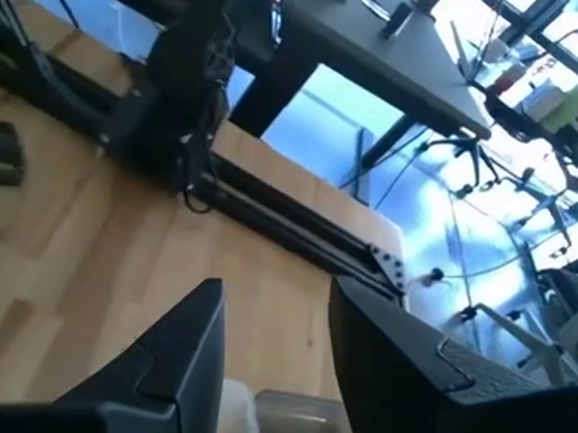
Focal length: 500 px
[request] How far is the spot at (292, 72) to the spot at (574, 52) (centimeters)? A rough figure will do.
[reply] About 323 cm
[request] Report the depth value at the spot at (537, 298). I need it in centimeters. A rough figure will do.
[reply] About 303 cm
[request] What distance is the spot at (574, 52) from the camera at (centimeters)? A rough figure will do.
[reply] About 336 cm
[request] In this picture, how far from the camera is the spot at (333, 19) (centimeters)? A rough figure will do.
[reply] About 81 cm
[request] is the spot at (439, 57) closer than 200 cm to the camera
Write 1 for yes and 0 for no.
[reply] 1
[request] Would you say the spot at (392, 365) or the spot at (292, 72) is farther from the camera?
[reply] The spot at (292, 72)
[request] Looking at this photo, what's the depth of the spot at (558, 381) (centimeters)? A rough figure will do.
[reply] About 238 cm
